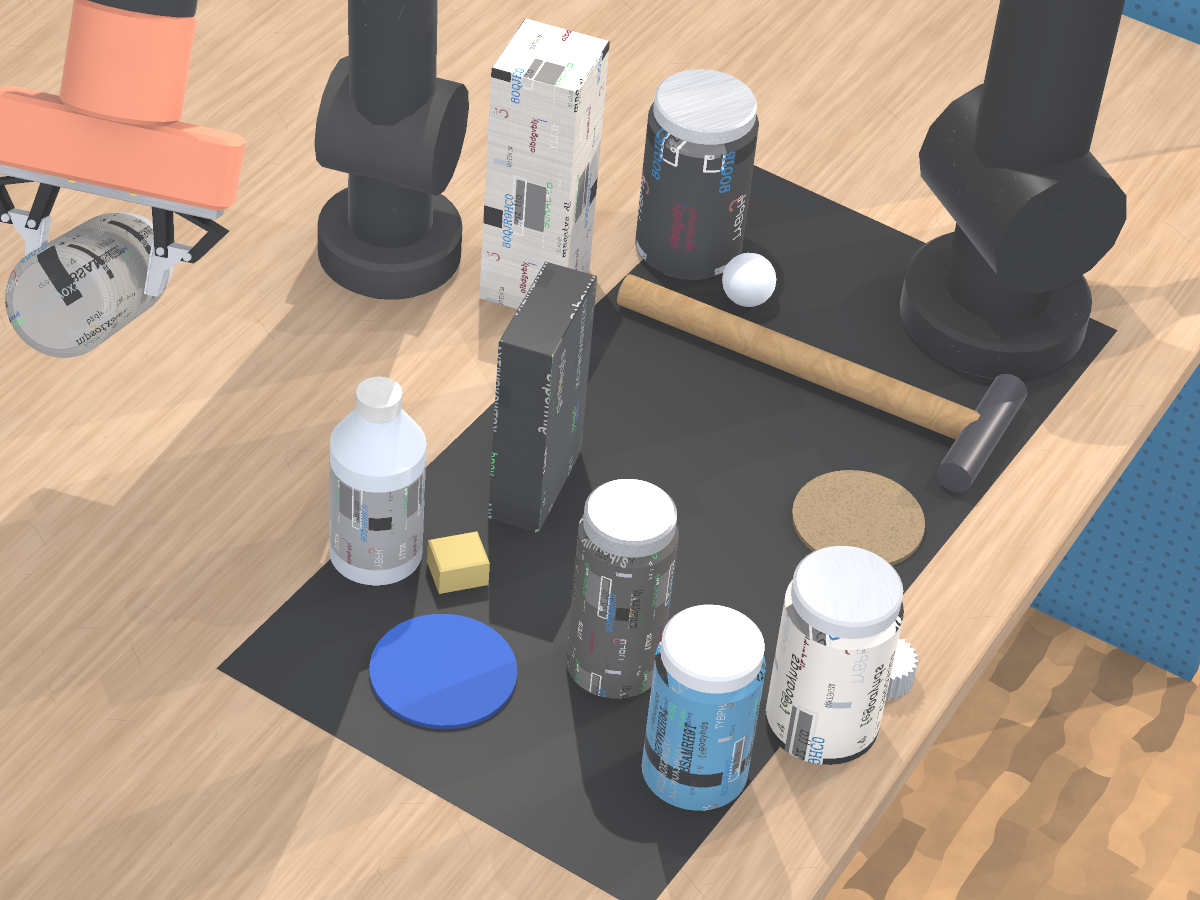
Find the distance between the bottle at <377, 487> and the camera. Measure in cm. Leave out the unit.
183

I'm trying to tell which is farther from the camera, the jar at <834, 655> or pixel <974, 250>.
pixel <974, 250>

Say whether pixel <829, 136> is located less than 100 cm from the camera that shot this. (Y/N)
N

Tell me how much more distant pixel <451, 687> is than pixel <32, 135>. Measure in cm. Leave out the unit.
33

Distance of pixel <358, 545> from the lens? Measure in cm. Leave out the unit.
187

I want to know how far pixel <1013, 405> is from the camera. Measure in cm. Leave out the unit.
204

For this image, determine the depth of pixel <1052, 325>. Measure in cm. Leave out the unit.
209

